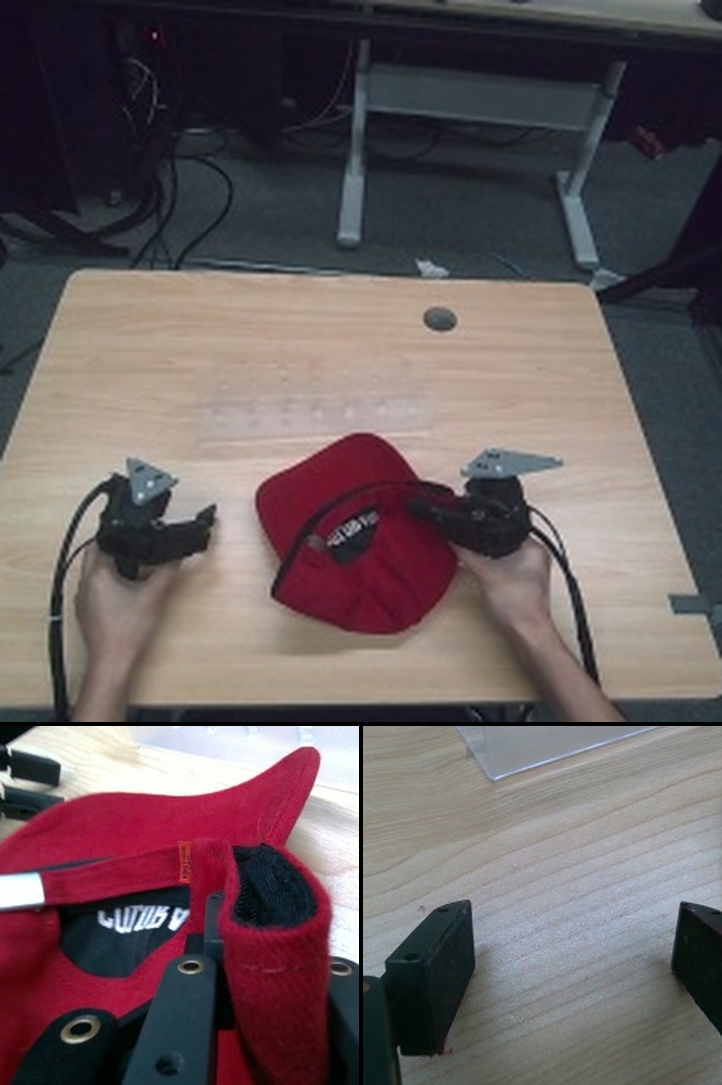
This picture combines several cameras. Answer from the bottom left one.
Weighing the red cap seen at (127, 822) against point (336, 765) for camera distance, the nearer is point (336, 765).
Of point (51, 780) and point (114, 1058), the camera is closer to point (114, 1058).
Of the two, point (66, 747) and point (48, 1003), the one nearest the camera is point (48, 1003).
The camera is separated from point (84, 882) by 183 mm.
Point (21, 864) lies at roughly 214 mm from the camera.
